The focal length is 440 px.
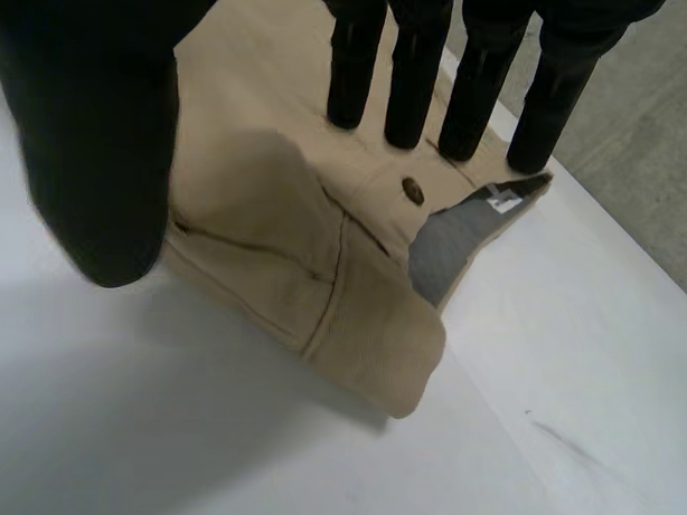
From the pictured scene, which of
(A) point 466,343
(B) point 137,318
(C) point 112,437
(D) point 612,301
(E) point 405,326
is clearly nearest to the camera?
(C) point 112,437

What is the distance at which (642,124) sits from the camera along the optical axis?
1.966 ft

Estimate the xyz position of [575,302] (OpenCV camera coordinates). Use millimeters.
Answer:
(175, 34, 331)

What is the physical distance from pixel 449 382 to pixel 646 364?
22.7cm

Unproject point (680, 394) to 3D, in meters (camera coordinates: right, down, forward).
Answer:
(0.254, 0.104, 0.328)

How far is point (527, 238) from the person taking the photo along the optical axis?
36.1cm

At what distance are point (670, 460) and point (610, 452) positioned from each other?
2.45 inches

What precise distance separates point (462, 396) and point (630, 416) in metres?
0.143

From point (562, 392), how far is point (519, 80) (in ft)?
2.018

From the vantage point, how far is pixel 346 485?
0.138 meters

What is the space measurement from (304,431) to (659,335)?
388mm

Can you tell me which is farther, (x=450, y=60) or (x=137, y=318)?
(x=450, y=60)

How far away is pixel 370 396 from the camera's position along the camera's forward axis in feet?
0.516

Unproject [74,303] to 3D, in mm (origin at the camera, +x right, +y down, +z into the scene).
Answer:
(-80, 14, 130)

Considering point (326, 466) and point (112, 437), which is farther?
point (326, 466)

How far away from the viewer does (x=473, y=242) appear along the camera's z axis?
291 millimetres

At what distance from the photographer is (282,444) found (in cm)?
13.6

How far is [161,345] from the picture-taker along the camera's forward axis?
13.6 centimetres

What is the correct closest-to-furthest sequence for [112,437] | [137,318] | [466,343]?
[112,437] → [137,318] → [466,343]

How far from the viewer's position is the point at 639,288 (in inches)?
17.94

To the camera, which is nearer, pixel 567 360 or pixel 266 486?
pixel 266 486

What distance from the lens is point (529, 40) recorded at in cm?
69.3

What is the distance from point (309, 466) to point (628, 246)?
0.576 metres
